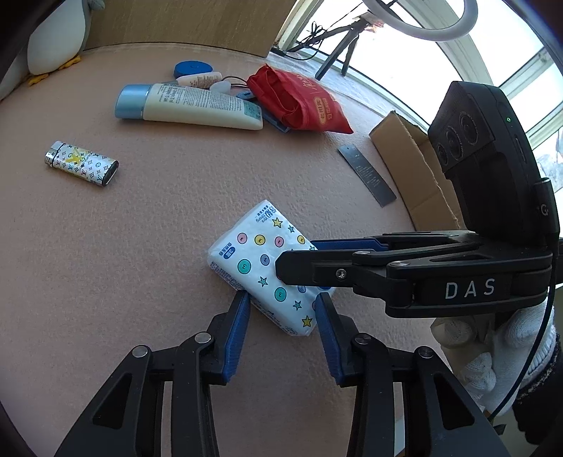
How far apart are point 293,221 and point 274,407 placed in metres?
0.142

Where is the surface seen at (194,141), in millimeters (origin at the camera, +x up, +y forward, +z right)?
(85, 162, -77)

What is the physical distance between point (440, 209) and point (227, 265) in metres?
0.265

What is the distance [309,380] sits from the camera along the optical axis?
129 mm

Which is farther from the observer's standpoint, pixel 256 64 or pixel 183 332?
pixel 256 64

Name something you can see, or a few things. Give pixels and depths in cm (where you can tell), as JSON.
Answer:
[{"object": "patterned lighter", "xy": [81, 165]}, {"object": "red bag", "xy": [302, 102], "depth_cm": 18.3}, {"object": "open cardboard box", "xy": [415, 168], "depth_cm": 25.0}, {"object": "white tissue pack", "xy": [260, 252], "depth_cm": 12.2}, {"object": "blue cap", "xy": [192, 68], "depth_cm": 18.5}]

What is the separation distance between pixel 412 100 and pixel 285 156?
77.7cm

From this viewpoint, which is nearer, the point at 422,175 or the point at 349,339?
the point at 349,339

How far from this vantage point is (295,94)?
7.24 inches

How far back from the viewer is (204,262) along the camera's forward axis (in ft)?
0.432

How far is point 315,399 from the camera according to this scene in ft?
0.407

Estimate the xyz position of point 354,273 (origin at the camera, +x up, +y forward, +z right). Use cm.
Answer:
(-1.5, 9.0, 3.1)

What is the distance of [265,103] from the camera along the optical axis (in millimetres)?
192

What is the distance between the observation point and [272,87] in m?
0.185

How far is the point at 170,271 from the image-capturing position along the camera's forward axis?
119 mm

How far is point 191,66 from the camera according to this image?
0.186 meters

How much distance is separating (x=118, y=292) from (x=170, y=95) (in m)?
0.160

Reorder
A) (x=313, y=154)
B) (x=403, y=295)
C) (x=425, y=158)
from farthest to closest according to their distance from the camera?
1. (x=425, y=158)
2. (x=313, y=154)
3. (x=403, y=295)
